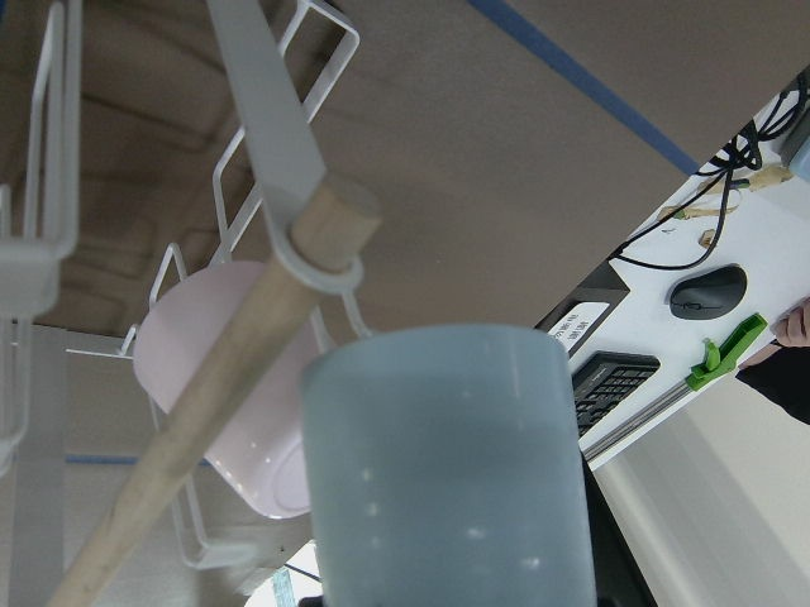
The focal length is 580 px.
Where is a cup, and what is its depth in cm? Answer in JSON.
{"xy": [443, 449], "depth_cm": 11.7}
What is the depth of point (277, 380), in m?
0.196
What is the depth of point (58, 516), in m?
0.259
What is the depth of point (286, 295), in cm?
11.5
